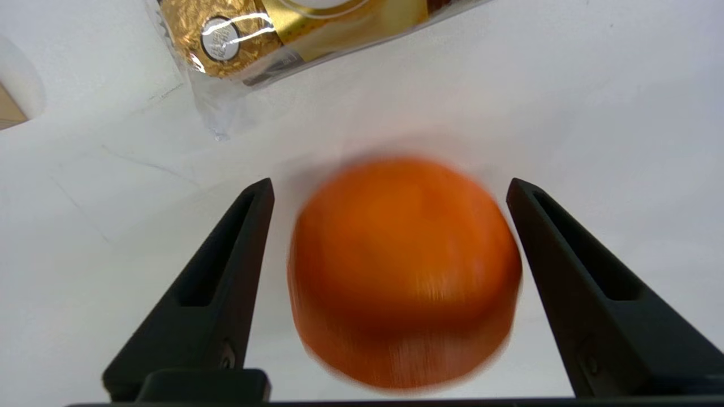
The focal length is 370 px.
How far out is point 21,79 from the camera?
13.5 centimetres

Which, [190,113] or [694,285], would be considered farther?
[694,285]

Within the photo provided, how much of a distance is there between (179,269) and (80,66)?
0.094 m

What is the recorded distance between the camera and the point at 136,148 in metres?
0.147

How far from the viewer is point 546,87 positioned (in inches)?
5.35

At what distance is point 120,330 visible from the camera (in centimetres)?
19.5

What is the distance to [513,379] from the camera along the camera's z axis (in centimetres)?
21.3

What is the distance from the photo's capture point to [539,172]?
5.98 inches

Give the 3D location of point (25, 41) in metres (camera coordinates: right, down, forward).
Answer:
(-0.121, -0.059, 0.128)

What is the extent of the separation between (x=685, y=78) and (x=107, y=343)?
297 mm

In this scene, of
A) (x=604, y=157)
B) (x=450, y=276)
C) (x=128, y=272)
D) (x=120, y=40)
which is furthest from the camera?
(x=128, y=272)

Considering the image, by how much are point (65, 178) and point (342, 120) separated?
0.121 meters

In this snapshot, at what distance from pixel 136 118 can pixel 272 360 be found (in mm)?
143

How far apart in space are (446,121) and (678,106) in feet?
0.292

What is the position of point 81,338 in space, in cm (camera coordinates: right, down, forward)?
(-15.7, 7.1, 19.8)

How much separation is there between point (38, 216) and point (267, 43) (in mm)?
144

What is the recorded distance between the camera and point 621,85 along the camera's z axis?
13.5 cm

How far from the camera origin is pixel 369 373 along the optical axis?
100 mm

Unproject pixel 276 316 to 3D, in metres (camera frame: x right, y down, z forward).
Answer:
(-0.047, 0.056, 0.190)

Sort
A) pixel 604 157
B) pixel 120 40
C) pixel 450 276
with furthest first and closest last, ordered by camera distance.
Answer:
1. pixel 604 157
2. pixel 120 40
3. pixel 450 276

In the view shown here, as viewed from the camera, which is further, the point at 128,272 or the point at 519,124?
the point at 128,272

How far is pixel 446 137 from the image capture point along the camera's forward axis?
0.145 m
